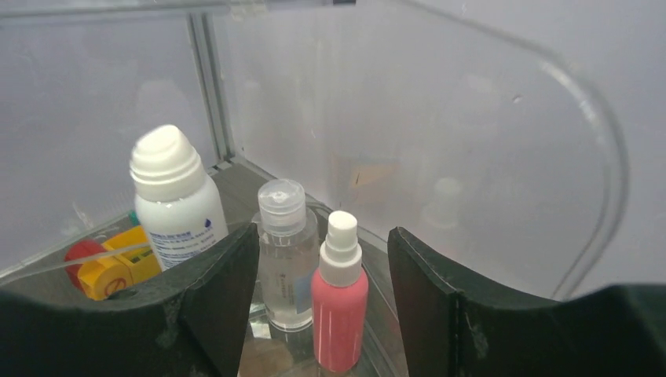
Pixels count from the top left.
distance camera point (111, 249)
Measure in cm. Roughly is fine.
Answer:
The camera sees point (111, 249) at a depth of 39 cm.
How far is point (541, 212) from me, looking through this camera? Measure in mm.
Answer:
The distance between the lens and point (541, 212) is 326 mm.
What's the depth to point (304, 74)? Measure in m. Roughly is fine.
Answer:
Along the camera's viewing axis, point (304, 74) is 0.46 m out.
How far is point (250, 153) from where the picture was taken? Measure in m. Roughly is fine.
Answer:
Seen from the camera, point (250, 153) lies at a depth of 0.64 m.
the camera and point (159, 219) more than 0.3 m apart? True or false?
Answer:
False
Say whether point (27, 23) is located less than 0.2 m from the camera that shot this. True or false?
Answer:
False
